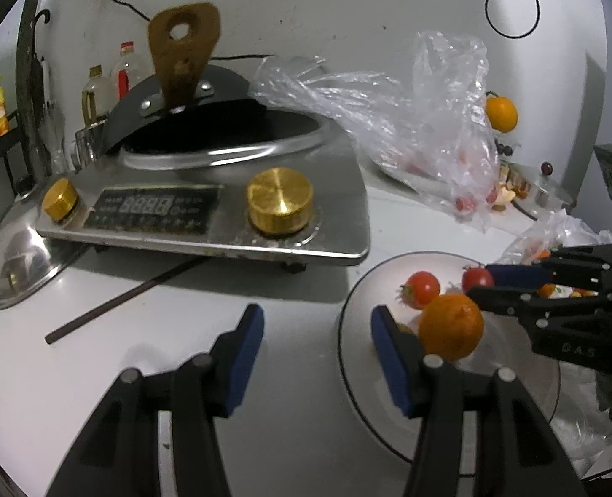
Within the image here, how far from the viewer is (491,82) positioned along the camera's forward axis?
1.451 feet

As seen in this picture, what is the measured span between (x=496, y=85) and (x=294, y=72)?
1.869 feet

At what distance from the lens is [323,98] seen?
0.301 meters

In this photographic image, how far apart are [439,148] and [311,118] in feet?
0.571

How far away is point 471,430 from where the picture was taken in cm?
10.5

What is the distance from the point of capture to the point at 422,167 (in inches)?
12.68

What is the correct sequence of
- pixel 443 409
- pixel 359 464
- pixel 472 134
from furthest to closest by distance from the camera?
pixel 472 134 > pixel 359 464 > pixel 443 409

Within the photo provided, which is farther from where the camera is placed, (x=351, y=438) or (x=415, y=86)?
(x=415, y=86)

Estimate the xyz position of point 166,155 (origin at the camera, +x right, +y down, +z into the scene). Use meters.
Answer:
(-0.127, -0.083, 0.198)

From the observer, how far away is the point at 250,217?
0.163 metres

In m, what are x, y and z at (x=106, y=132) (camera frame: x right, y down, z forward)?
(-0.281, -0.162, 0.254)

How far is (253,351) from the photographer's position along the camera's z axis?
0.101 m

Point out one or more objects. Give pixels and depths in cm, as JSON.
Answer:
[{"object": "plate", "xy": [359, 367], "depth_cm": 13.1}, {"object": "steel induction cooker", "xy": [216, 219], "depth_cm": 16.2}, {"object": "resting tomato", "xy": [420, 284], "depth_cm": 17.7}, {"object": "dark chopstick", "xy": [122, 299], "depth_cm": 18.1}]

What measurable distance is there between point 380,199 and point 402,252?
0.116m

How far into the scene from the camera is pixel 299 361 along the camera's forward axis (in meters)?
0.159

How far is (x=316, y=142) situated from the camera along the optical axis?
0.253 meters

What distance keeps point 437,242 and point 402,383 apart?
0.240 meters

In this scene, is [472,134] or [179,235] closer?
[179,235]
